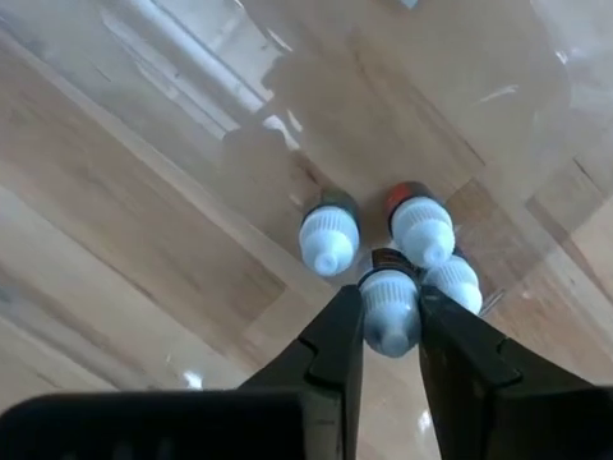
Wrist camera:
1. Tell me how far into the scene the small food coloring bottle near 387,303 sits, measured from the camera. [inches]
3.7
2. Need depth of point 134,330 from the camera. [inches]
7.1
3. I want to know how far point 141,185 is from the camera. [inches]
6.4
4. Depth estimate for point 167,326, please. [inches]
7.1
5. So how far away from us is point 286,220 in this picture (inches)?
6.3
